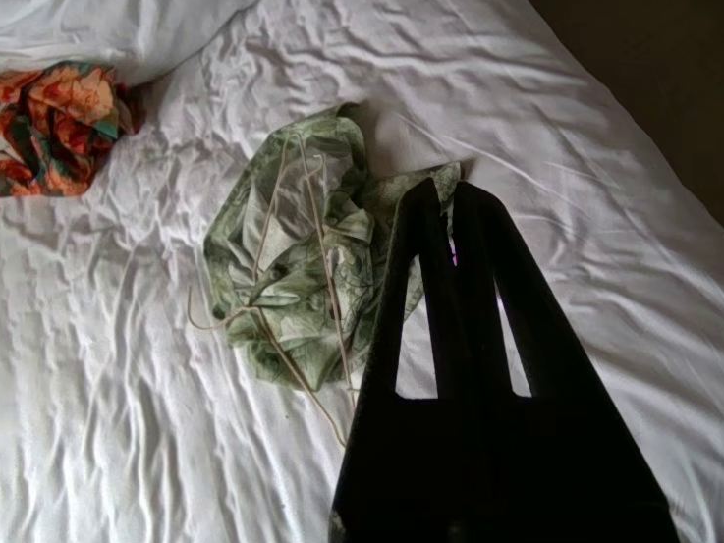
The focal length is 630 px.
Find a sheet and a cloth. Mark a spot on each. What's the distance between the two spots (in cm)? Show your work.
Sheet: at (126, 456), depth ≈ 84.1 cm
Cloth: at (38, 122), depth ≈ 106.1 cm
Offset across the image ≈ 54.2 cm
Depth offset = 106.1 − 84.1 = 22.0 cm
Straight-line distance = √(offset across the image² + depth offset²) = √(54.2² + 22.0²) = 58.5 cm
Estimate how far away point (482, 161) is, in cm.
78.3
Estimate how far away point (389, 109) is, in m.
0.882
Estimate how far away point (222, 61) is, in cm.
108.2
